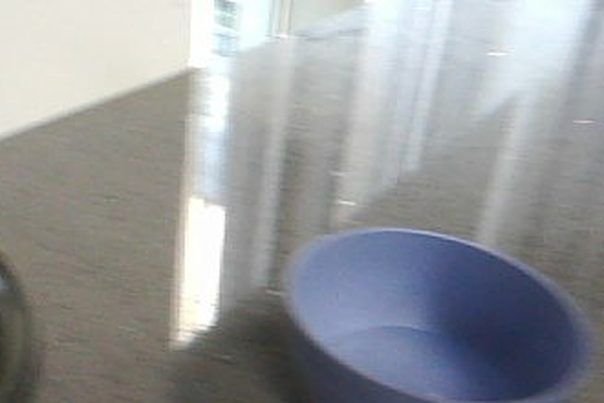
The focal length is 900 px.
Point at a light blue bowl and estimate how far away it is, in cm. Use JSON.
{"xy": [438, 350], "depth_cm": 49.5}
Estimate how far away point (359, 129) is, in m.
0.778
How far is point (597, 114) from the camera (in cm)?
89.8
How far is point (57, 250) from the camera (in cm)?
55.0
